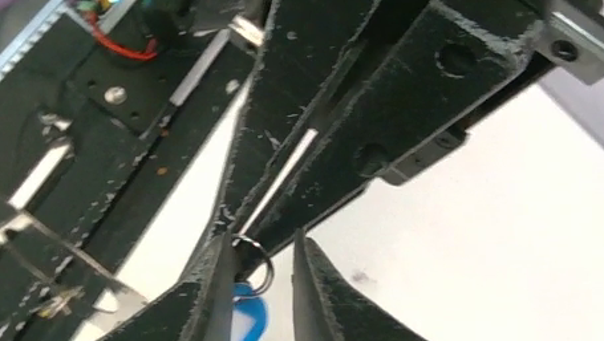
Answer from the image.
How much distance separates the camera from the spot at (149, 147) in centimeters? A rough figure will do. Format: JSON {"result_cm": 45}
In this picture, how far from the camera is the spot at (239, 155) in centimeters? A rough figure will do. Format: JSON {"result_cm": 15}
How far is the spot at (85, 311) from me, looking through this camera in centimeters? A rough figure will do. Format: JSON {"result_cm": 41}
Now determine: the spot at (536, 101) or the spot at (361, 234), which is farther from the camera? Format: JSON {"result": "spot at (536, 101)"}
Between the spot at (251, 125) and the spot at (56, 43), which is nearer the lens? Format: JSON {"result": "spot at (251, 125)"}
